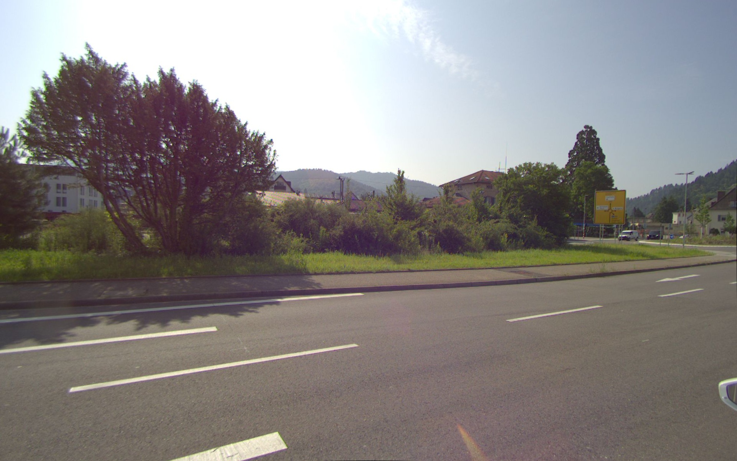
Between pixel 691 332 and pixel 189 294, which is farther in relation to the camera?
pixel 189 294

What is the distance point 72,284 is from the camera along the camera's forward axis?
26.8 feet

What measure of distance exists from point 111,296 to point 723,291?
15.0 m

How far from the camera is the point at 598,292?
9.98 m

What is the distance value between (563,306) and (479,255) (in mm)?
9111

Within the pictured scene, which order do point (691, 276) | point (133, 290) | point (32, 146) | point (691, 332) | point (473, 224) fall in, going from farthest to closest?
point (473, 224)
point (691, 276)
point (32, 146)
point (133, 290)
point (691, 332)

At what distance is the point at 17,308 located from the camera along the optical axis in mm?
6713

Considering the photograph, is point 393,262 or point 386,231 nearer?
point 393,262

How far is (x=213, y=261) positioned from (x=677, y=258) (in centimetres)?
2565

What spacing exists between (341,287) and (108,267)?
583cm

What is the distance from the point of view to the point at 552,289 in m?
10.3

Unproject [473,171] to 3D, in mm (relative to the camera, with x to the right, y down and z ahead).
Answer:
(17941, -10390, 66100)

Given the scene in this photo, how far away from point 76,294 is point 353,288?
5.77m

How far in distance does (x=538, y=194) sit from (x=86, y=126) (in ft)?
92.7

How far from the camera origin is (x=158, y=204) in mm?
15034

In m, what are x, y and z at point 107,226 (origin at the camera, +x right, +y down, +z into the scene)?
(-9.36, -0.23, 13.39)

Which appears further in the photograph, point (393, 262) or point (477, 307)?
point (393, 262)

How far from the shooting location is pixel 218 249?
43.1 ft

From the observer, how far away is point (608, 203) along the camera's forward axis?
42159mm

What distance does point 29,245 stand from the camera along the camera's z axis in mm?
12266

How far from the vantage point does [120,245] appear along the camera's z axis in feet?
43.1

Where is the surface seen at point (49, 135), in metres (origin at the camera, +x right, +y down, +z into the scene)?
(-8.88, -2.58, 10.44)

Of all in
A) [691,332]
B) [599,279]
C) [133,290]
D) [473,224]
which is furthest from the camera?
[473,224]
